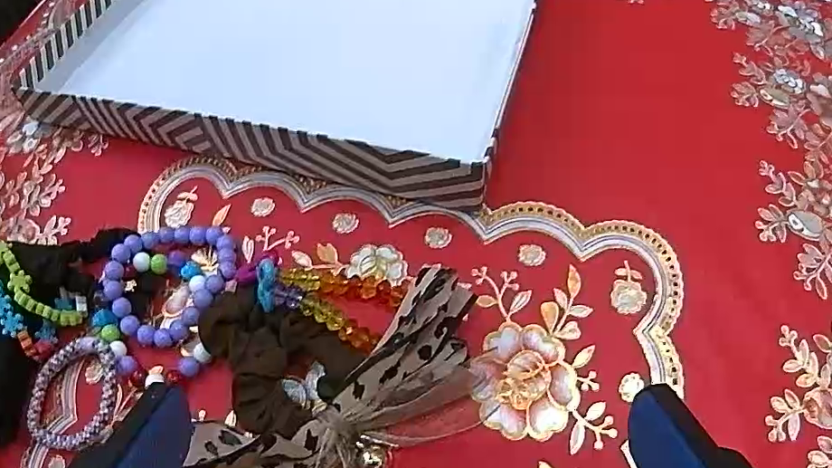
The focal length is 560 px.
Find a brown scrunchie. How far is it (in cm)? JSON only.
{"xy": [270, 363], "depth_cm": 20.8}
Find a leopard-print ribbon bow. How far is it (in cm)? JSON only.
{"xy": [343, 426], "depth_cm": 19.9}
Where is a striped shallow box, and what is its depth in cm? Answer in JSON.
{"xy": [252, 128], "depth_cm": 26.0}
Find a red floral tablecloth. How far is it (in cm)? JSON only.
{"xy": [713, 173], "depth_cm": 26.9}
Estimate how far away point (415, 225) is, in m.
0.265
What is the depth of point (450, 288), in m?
0.216
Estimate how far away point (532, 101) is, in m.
0.306
